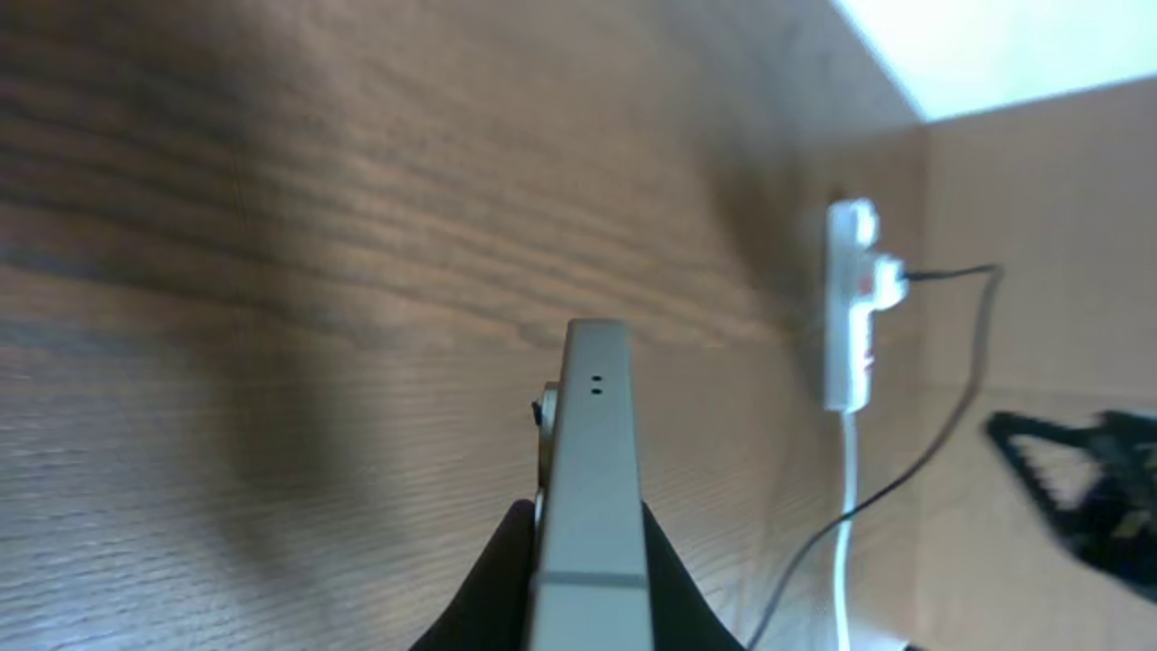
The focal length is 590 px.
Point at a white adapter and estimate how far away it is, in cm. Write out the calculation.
Location: (865, 272)
Opposite edges: (864, 404), (867, 202)
Size in the image = sqrt((867 - 864)^2 + (404 - 202)^2) = 202 px
True size: about 20.4 cm
Depth = focal length * true size / size in the image = 590 * 20.4 / 202 = 59.6 cm
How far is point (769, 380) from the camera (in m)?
0.485
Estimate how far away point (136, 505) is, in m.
0.163
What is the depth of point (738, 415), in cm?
44.3
